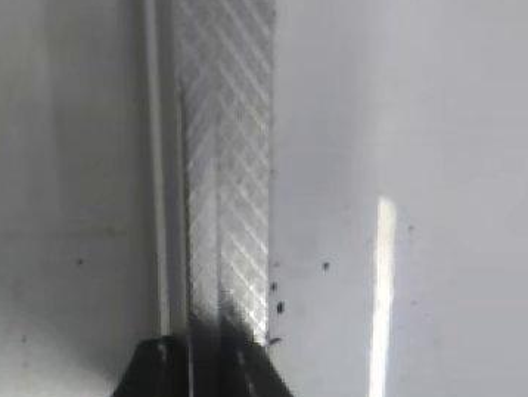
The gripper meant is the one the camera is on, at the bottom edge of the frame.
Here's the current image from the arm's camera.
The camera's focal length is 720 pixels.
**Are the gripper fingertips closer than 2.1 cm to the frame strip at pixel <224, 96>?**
nope

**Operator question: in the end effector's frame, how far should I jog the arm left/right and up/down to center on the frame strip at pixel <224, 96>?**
right: 0.5 cm / up: 4.9 cm

